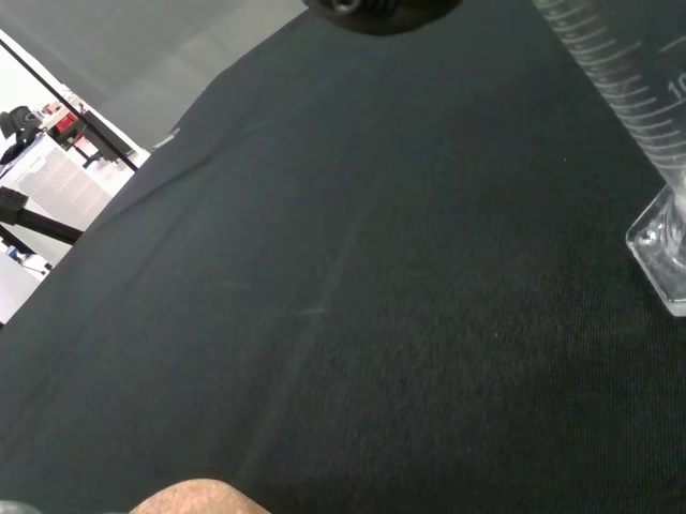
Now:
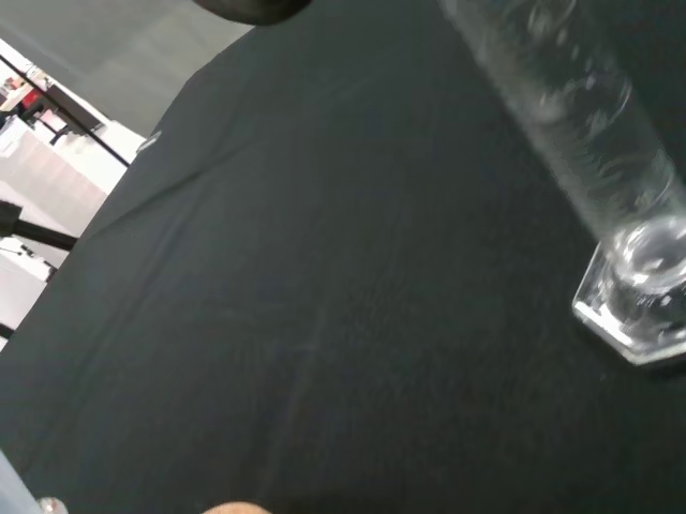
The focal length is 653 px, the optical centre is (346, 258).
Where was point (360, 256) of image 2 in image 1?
[381, 212]
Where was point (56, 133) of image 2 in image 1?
[88, 158]
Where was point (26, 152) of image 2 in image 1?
[53, 168]
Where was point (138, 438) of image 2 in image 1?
[110, 421]
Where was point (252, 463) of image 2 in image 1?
[234, 442]
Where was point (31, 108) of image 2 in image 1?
[65, 133]
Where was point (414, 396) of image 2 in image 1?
[442, 355]
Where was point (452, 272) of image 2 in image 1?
[495, 214]
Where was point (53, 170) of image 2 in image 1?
[79, 187]
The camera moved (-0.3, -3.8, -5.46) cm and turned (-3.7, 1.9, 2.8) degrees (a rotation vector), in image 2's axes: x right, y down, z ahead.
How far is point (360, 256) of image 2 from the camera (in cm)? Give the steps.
Same point in image 1: (381, 212)
Lens distortion: small
Corrected for the turn = (381, 212) rotated by (3.7, -1.9, -2.8) degrees = (356, 168)
Shift in y = 168 − 256 = -88 px
Pixels from centre = 168 − 258 = -90 px
Depth = (focal length × move down − pixels from centre × move ahead) ÷ shift = (653 × (-3.8) − (-90) × (-5.46)) ÷ (-88) = (-2481.4 − 491.4) ÷ (-88) = -2972.8 ÷ (-88) = 33.8 cm
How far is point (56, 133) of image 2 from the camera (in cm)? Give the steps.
Same point in image 1: (88, 158)
Lens distortion: small
Corrected for the turn = (88, 158) rotated by (3.7, -1.9, -2.8) degrees = (54, 126)
Shift in y = 126 − 133 = -7 px, too small to triangulate
Depth ≈ 506.3 cm
